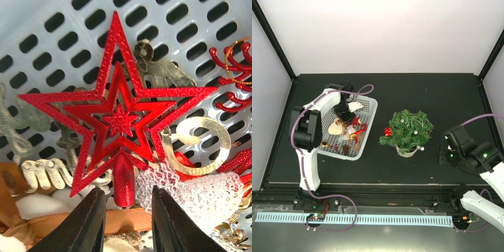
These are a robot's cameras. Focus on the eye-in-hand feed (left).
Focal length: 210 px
### Is the red star topper at (117, 118) within a radius of 6 cm around the gripper fingertips? Return a boolean.
True

